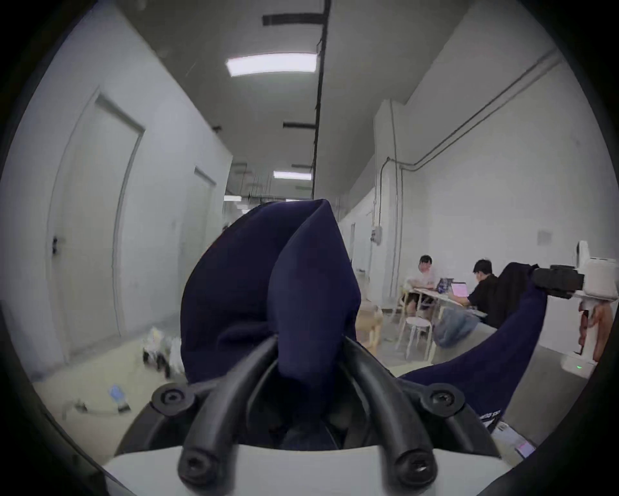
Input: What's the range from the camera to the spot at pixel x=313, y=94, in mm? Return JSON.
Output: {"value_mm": 3768}
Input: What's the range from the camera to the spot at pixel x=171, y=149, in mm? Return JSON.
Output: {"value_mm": 1697}
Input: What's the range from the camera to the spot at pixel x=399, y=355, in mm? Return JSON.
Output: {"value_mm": 1782}
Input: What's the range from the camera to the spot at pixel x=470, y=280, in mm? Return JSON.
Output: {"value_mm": 1816}
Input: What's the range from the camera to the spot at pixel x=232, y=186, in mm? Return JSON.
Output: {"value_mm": 8384}
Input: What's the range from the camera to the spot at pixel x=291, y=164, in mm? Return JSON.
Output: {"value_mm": 8230}
